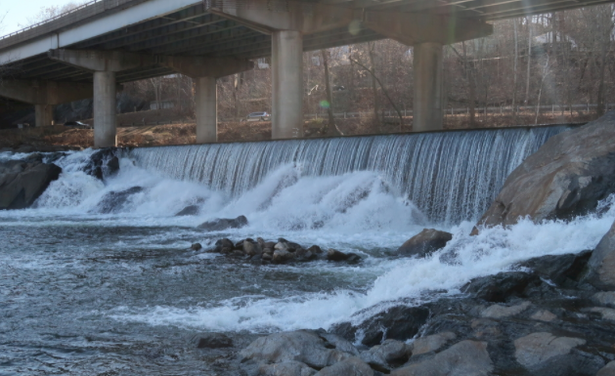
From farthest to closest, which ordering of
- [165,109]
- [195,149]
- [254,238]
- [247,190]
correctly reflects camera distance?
[165,109]
[195,149]
[247,190]
[254,238]

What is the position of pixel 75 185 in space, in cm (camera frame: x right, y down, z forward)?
(-1170, -15, 3177)

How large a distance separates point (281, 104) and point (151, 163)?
7.39 metres

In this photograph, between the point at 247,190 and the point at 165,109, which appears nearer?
the point at 247,190

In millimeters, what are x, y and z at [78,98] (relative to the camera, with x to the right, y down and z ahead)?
(-21311, -8378, 58625)

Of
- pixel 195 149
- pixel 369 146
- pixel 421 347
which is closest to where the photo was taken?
pixel 421 347

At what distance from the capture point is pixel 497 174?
1680cm

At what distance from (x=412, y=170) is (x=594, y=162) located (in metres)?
8.00

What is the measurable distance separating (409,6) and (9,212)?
20901 mm

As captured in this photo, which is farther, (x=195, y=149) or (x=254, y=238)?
(x=195, y=149)

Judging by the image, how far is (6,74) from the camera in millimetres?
51625

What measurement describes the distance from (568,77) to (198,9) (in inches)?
997

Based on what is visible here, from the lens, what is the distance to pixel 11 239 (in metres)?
18.6

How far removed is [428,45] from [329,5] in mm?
6257

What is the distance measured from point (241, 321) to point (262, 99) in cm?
5616

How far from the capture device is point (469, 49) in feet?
176

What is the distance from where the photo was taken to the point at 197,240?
17.3m

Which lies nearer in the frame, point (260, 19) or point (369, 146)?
point (369, 146)

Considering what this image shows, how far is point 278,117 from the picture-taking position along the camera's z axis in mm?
30672

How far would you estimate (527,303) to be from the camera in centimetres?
793

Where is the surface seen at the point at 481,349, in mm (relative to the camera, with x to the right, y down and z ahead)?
(1845, 1710, 6672)

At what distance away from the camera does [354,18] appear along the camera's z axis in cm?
3033

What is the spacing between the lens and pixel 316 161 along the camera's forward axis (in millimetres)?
21984
